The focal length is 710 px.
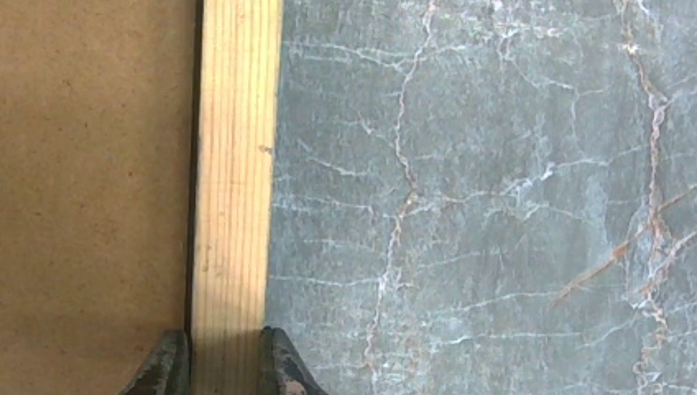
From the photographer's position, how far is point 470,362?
0.17 m

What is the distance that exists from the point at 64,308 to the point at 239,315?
1.46 inches

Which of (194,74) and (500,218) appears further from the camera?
(500,218)

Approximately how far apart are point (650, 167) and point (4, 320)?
14.5cm

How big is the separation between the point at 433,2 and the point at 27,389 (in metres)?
0.12

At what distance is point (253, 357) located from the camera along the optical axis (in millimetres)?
141

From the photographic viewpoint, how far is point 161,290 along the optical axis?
0.14 metres

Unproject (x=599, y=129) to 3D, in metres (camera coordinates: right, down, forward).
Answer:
(0.054, -0.014, 0.167)

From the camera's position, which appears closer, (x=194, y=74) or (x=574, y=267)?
(x=194, y=74)

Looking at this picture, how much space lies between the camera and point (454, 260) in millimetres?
165

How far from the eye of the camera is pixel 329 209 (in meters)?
0.16

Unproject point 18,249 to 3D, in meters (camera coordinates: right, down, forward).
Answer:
(-0.067, 0.010, 0.136)

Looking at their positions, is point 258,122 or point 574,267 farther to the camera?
point 574,267

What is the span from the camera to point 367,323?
0.16 m

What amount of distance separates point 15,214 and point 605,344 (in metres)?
0.14

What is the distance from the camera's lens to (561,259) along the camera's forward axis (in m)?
0.17

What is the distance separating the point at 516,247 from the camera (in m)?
0.17

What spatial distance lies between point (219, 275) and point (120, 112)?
3.8 centimetres

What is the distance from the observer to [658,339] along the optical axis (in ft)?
0.58

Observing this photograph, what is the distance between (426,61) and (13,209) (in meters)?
0.09

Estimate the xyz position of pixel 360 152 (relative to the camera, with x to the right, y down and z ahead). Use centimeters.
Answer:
(0.2, -1.0, 15.8)
